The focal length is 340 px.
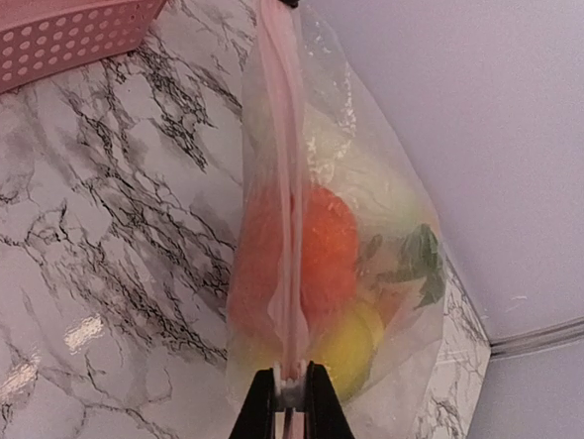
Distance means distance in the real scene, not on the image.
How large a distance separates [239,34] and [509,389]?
29.99 inches

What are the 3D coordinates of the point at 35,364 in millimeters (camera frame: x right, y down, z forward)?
(-170, 99, 169)

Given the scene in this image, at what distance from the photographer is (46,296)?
190 mm

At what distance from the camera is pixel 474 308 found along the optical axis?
61.3 centimetres

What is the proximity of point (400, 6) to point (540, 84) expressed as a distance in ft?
0.807

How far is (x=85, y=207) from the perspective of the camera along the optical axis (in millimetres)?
230

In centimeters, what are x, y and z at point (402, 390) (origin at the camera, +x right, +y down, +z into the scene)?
(13.9, 21.4, 37.6)

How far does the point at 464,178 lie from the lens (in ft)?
1.704

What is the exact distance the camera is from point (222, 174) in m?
0.326

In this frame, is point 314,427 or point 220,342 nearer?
point 314,427

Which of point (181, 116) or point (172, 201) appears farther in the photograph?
point (181, 116)

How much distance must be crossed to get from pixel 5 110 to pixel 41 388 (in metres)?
0.219

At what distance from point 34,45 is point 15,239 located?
149 mm

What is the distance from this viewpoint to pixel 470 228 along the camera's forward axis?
1.804 feet

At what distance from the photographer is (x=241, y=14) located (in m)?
0.449

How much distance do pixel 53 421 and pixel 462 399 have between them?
0.555 m

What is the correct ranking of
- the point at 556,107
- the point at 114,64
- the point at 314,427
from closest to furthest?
the point at 314,427 < the point at 114,64 < the point at 556,107

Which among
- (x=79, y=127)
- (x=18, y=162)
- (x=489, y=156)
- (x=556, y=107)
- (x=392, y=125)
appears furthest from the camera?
(x=392, y=125)

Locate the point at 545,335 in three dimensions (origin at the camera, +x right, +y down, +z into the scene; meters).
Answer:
(0.503, 0.231, 0.520)

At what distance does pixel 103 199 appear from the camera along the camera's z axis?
242mm

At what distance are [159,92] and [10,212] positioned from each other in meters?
0.188

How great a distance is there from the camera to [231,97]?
37.2cm

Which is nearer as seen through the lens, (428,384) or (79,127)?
(79,127)
